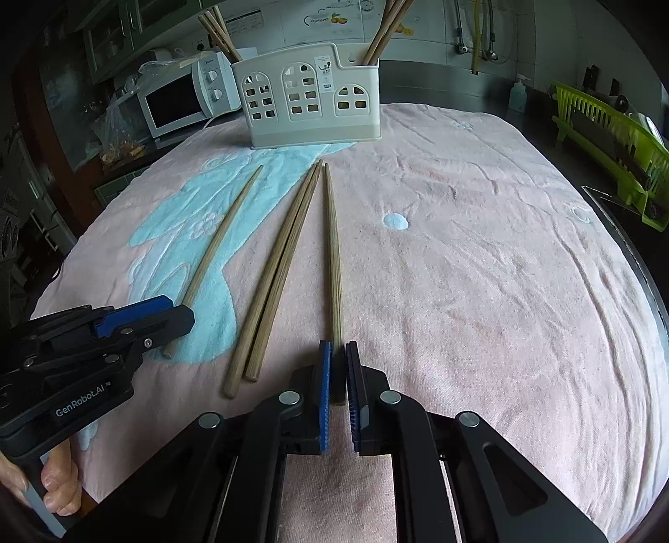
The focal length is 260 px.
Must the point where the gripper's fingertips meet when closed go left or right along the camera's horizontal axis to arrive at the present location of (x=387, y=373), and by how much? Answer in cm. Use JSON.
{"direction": "right", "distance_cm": 2.6}

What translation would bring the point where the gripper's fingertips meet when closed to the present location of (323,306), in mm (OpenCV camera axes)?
(-7, -24, 21)

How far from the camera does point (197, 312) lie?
158 mm

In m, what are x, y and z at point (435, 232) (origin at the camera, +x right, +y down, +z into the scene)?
(0.076, -0.039, 0.180)

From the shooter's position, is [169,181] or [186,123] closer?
[169,181]

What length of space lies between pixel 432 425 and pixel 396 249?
12.5cm

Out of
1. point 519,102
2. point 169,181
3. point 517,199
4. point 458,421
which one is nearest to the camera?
point 458,421

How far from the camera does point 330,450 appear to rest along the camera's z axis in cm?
9.9

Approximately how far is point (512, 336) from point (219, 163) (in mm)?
402

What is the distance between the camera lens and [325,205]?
0.702 feet

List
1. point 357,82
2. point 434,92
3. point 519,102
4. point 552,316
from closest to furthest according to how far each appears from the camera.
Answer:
point 552,316
point 357,82
point 519,102
point 434,92

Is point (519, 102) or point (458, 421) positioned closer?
point (458, 421)

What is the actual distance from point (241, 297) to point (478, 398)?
152 millimetres

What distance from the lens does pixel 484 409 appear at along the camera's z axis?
0.323 ft

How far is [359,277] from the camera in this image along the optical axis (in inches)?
6.33

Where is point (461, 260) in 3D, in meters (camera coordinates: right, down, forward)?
(0.087, -0.017, 0.160)

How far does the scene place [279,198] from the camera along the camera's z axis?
233mm

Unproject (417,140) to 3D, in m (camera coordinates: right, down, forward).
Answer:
(0.114, -0.195, 0.298)

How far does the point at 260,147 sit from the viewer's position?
0.336m

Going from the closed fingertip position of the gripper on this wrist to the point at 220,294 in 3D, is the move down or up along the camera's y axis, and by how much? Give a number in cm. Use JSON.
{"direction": "up", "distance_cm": 3.0}

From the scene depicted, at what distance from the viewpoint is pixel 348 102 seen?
269 mm

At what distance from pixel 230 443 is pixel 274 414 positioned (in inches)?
0.70

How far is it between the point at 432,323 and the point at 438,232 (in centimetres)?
7.8

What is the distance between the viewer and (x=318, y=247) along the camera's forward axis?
18.2 centimetres

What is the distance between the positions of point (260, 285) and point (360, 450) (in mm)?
123

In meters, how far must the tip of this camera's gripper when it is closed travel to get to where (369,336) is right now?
0.021

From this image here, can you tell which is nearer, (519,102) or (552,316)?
(552,316)
